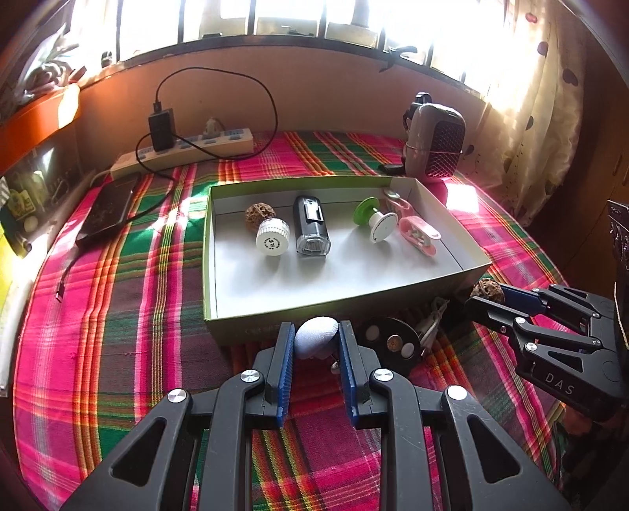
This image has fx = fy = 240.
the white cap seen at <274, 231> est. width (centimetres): 2.6
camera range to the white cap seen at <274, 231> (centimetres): 18.6
